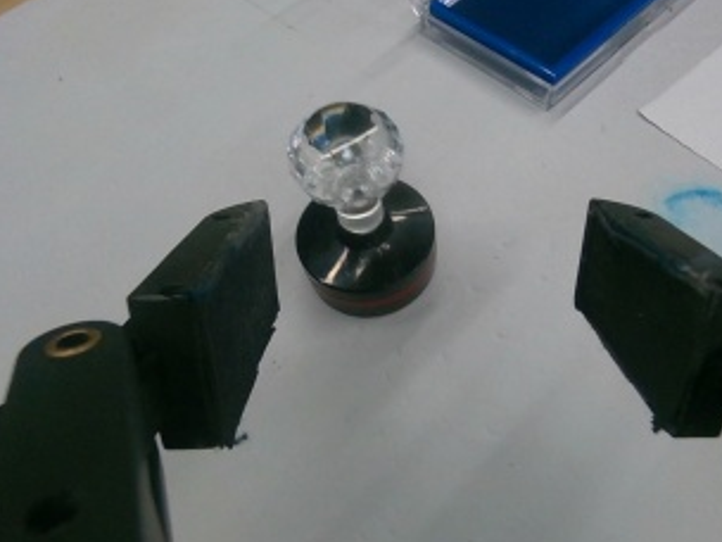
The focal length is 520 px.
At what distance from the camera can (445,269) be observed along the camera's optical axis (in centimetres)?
20.6

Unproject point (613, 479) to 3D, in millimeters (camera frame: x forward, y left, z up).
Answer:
(161, -82, -68)

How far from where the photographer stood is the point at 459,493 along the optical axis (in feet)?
0.545

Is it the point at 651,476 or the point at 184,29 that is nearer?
the point at 651,476

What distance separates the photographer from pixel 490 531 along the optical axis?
0.159m

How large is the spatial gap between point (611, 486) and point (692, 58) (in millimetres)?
212

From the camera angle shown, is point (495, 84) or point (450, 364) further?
point (495, 84)

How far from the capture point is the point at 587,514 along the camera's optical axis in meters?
0.157

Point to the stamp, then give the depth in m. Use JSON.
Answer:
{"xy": [364, 262], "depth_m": 0.184}

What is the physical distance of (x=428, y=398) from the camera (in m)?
0.182

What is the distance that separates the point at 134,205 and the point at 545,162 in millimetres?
187

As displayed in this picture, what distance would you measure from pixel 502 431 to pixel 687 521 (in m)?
0.062

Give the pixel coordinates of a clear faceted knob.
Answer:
(345, 155)

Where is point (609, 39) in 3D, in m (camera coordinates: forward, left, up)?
(0.237, -0.119, 0.111)

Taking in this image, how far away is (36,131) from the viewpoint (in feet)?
0.909

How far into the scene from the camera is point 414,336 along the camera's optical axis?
0.637 ft

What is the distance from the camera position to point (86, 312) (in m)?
0.219

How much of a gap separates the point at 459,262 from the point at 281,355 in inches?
3.10

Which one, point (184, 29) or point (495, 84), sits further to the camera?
point (184, 29)
